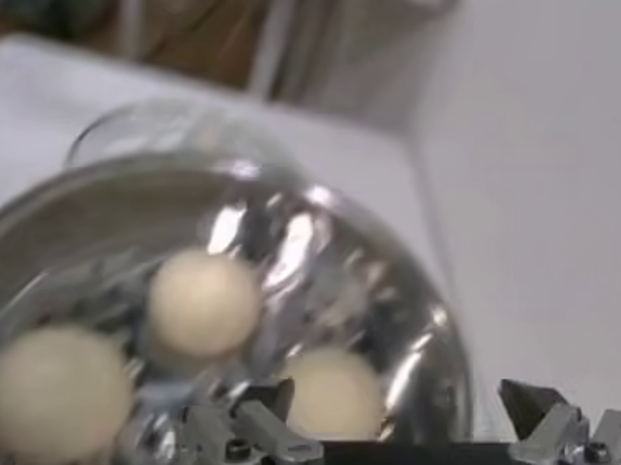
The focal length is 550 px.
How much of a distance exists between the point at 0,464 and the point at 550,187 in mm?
525

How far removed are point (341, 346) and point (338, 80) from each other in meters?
0.982

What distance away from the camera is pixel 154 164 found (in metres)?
0.390

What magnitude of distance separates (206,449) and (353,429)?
19.9 centimetres

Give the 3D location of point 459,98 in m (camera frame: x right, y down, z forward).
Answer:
(0.215, -0.192, 0.781)

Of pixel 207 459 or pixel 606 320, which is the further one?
pixel 606 320

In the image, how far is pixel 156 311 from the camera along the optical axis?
0.363 m

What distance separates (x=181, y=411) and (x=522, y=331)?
1.256 ft

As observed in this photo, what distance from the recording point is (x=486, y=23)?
744 mm

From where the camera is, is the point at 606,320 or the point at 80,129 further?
the point at 80,129

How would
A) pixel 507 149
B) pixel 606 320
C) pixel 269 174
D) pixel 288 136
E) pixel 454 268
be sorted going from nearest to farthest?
1. pixel 269 174
2. pixel 606 320
3. pixel 507 149
4. pixel 454 268
5. pixel 288 136

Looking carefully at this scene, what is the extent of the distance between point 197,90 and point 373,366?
60.0 centimetres

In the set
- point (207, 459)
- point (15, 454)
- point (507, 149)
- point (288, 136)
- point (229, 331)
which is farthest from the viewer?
point (288, 136)

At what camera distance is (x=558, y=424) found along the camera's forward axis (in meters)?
0.162

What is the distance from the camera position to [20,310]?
36.1cm

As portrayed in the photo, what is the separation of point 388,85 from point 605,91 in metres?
0.553

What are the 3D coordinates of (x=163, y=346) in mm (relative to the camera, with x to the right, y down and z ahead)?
(-95, 75, 368)

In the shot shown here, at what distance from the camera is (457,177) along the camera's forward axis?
2.467 ft

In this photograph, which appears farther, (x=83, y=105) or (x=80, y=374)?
(x=83, y=105)

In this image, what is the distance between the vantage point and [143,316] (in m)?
0.385

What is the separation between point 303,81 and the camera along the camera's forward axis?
4.683 feet

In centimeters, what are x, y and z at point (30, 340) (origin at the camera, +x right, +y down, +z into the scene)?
(-15.1, 5.9, 31.3)

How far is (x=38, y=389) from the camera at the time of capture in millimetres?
290
